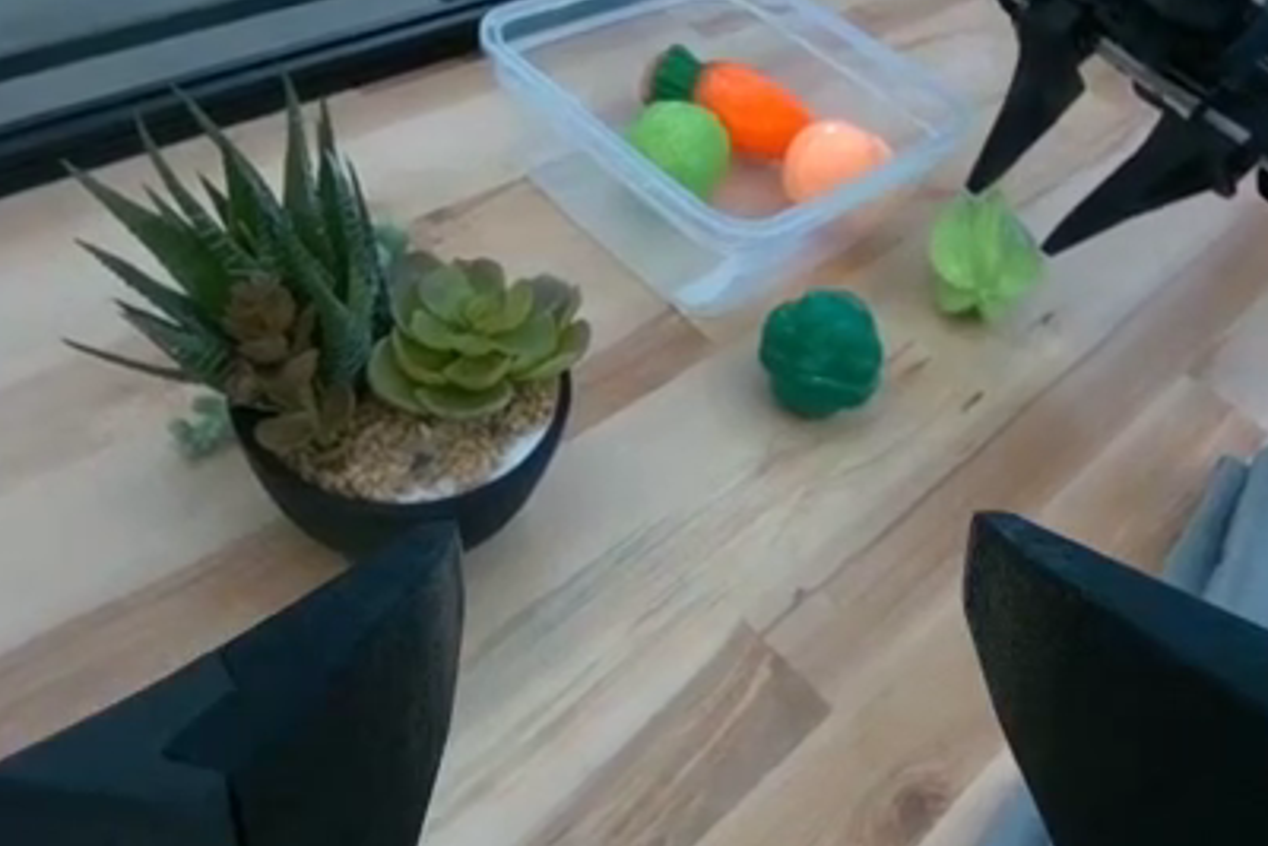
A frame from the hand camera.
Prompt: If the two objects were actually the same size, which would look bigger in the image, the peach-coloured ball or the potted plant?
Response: The potted plant

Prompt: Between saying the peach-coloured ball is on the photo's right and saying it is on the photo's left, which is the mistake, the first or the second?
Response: The second

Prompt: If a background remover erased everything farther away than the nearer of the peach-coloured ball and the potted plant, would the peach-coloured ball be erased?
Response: Yes

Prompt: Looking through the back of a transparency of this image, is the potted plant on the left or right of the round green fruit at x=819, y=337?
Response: Right

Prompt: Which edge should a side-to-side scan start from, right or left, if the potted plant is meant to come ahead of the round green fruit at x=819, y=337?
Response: Left

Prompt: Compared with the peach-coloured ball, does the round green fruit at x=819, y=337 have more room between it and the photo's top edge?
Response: Yes

